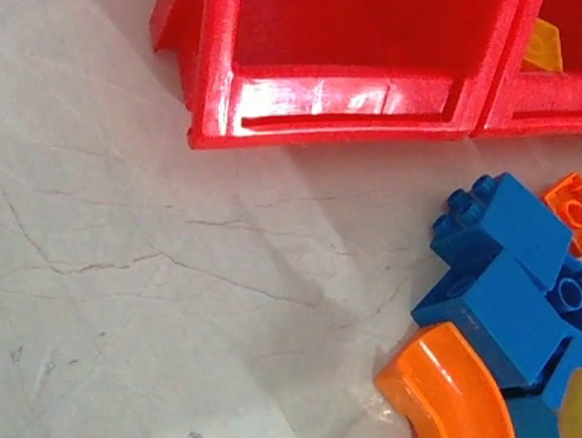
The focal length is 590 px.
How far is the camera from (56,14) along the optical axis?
21.4 cm

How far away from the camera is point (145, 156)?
0.694 ft

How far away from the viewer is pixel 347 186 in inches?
9.68

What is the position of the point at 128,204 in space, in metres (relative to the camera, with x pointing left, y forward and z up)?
(0.056, 0.203, 0.005)

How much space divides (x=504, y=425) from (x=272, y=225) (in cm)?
10.9

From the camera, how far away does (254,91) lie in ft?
0.62

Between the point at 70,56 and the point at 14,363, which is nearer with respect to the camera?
the point at 14,363

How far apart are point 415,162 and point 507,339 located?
0.285 ft

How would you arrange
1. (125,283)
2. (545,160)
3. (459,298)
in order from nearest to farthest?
(125,283) → (459,298) → (545,160)

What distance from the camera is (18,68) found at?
0.20 meters

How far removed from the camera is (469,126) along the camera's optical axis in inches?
9.38

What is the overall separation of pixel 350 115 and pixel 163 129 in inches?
2.73

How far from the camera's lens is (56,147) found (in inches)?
7.80

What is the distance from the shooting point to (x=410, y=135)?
0.23 meters

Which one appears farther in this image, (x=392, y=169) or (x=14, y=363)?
(x=392, y=169)

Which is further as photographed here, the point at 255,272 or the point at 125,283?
the point at 255,272

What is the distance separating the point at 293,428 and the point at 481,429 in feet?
0.22

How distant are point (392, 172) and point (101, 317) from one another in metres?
0.14

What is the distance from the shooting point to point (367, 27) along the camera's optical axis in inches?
10.94

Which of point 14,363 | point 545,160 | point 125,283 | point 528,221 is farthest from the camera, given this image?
point 545,160

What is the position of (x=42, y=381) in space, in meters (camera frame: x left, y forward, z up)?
(0.074, 0.175, -0.048)

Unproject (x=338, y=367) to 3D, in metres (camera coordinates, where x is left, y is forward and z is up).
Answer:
(-0.017, 0.218, -0.053)

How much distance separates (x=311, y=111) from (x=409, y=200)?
7.4 centimetres
